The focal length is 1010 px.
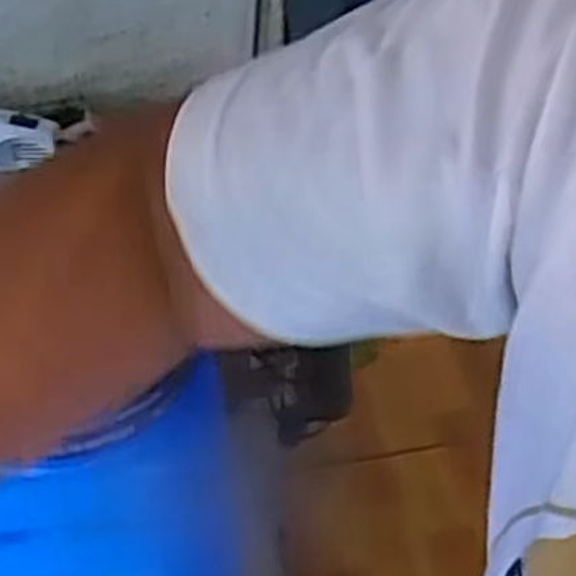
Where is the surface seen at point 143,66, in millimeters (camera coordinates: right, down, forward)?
(-121, -186, 834)

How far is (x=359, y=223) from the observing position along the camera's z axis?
28.2 centimetres

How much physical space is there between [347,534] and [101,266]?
128.0 cm

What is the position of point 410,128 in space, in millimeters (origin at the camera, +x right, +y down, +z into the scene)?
(33, -43, 270)

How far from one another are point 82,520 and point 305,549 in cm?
112.5

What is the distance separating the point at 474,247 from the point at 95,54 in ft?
2.013

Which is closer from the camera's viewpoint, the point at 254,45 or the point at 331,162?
the point at 331,162

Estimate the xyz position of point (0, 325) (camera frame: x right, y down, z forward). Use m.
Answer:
(-0.090, 0.012, 0.313)

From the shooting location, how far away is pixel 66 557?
462 mm

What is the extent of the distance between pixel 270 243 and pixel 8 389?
9.7cm

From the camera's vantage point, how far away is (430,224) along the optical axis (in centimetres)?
27.2

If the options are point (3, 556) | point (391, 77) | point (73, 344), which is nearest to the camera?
point (391, 77)

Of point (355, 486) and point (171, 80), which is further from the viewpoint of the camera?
point (355, 486)

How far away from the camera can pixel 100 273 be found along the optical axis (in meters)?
0.333

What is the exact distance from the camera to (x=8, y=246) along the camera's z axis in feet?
1.043

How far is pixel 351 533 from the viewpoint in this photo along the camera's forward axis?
1.549m

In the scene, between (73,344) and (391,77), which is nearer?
(391,77)

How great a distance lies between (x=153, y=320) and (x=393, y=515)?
1266mm

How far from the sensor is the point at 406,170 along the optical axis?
0.270m

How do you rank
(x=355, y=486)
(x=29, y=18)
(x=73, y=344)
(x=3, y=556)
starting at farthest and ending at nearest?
(x=355, y=486), (x=29, y=18), (x=3, y=556), (x=73, y=344)

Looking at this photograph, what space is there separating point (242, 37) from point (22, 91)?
19.2cm

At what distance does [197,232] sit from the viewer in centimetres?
31.6

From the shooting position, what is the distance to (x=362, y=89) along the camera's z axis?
11.14 inches
